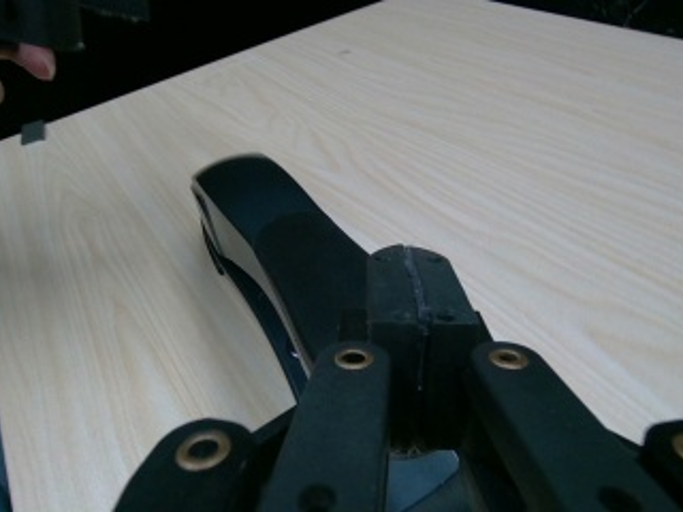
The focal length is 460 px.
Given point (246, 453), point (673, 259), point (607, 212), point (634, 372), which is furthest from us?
point (607, 212)

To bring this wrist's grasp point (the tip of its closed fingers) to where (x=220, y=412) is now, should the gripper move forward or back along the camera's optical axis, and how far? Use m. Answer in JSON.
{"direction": "forward", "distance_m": 0.100}

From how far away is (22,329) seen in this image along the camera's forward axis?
27.0 cm

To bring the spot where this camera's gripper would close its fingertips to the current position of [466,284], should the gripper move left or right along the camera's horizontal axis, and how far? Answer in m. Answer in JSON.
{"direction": "right", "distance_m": 0.052}

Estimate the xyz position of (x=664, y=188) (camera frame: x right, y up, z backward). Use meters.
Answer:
(0.199, 0.041, -0.274)

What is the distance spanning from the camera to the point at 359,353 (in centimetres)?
7.3

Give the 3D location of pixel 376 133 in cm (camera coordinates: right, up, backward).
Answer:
(2.9, 9.9, -37.3)

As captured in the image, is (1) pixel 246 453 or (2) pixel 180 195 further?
(2) pixel 180 195

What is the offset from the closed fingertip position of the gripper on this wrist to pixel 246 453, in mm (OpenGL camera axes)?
(-26, -15, 56)

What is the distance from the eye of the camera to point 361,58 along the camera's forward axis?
0.488 metres

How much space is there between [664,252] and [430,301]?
0.222 metres

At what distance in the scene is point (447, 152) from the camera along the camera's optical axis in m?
0.338

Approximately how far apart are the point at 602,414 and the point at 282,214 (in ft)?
0.531

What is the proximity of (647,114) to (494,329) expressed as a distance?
0.241 metres

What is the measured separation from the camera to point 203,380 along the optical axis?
0.225 m

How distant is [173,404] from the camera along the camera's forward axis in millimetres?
219

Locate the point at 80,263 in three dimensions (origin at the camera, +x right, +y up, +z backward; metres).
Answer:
(-0.169, -0.005, -0.306)

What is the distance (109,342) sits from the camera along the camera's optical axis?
0.253 m

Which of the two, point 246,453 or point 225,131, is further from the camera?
point 225,131

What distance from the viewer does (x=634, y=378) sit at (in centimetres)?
19.1

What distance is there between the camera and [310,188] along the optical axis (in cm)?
32.9

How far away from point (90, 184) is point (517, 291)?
1.088ft

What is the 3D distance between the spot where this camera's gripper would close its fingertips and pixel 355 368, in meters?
0.045

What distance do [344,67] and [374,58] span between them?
3.4 centimetres

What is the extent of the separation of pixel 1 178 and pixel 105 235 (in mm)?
163

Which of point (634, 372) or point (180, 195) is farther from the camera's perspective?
point (180, 195)

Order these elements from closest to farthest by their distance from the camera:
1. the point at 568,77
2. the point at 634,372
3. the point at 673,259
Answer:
the point at 634,372, the point at 673,259, the point at 568,77
